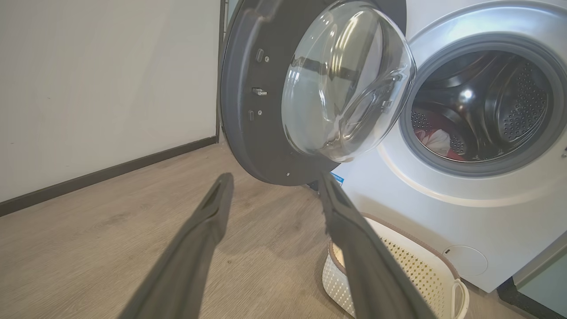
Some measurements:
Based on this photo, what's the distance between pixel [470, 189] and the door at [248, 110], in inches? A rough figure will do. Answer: Roughly 25 inches in a straight line.
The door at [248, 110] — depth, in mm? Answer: 321 millimetres or so.
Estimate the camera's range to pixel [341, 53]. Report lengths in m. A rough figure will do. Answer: I'd say 0.33 metres.
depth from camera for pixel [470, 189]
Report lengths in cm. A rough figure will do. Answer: 57 centimetres, roughly.
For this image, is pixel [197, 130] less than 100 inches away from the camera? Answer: yes
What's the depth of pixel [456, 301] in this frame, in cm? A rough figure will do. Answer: Estimated at 45 centimetres.
